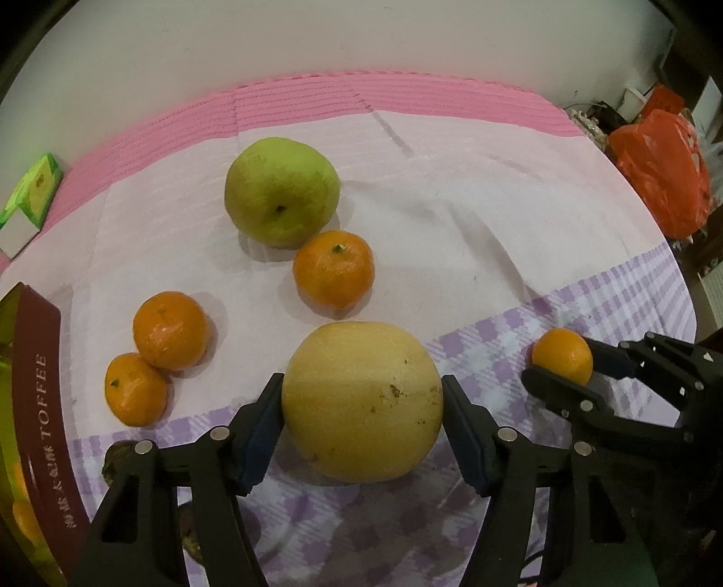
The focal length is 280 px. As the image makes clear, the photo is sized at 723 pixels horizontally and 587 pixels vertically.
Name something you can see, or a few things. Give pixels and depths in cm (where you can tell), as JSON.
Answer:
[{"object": "mandarin", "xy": [333, 268], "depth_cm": 12.4}, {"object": "toffee box", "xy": [32, 428]}, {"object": "large yellow pear", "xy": [361, 401], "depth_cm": 8.6}, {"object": "green pear", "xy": [280, 192], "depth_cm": 11.9}]

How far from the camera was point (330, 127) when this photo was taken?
23.1cm

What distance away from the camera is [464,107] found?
0.974 ft

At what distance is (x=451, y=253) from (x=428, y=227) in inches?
0.99

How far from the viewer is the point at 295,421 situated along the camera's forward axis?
92 mm

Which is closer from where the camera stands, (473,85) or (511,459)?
(511,459)

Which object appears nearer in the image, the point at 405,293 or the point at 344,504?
the point at 344,504

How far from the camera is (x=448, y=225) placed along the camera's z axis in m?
0.186

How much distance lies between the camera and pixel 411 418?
8.8 centimetres

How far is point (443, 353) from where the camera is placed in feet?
0.477

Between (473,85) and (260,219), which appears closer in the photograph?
(260,219)

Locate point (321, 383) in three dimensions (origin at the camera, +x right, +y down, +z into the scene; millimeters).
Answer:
(-14, 27, 91)

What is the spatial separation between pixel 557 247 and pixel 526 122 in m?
0.291

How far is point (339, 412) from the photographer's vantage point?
0.086 meters

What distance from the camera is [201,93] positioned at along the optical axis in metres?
0.252

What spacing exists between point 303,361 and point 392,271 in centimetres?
8.7

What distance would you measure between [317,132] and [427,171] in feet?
0.365

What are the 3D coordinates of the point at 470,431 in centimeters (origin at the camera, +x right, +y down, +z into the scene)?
(3.4, 4.0, 7.6)
